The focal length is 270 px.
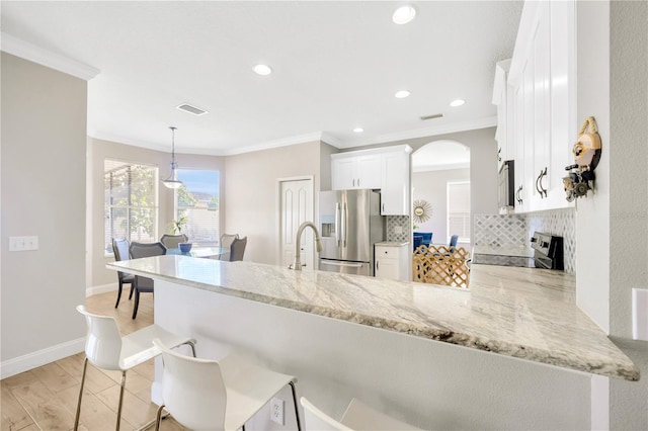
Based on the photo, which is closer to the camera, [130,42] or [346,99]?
[130,42]

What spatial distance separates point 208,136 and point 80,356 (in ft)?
11.0

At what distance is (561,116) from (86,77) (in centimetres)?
350

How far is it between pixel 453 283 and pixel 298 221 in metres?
2.84

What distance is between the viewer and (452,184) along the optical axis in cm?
740

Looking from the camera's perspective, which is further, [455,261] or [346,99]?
[455,261]

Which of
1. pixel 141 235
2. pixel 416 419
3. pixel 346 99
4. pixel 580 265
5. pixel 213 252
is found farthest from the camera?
pixel 141 235

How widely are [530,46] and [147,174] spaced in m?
5.63

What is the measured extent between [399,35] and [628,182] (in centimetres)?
192

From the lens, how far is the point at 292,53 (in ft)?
7.40

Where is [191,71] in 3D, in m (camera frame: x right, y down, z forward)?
(-1.22, -1.33, 2.52)

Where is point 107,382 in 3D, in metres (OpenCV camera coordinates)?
(-1.63, 1.26, 2.05)

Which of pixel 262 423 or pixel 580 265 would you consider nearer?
pixel 580 265

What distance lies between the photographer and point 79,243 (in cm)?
247

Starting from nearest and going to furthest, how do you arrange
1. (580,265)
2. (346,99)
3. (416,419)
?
(580,265), (416,419), (346,99)

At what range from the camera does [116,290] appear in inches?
180

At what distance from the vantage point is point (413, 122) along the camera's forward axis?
3.91 metres

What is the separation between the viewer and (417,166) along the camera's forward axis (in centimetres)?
750

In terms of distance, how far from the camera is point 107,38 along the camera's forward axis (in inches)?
81.8

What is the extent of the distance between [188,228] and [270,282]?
499cm

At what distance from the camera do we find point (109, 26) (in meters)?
1.95

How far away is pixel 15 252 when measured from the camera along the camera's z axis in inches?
84.1

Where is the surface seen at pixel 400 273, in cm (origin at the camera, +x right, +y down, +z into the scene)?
(111, 85, 398)
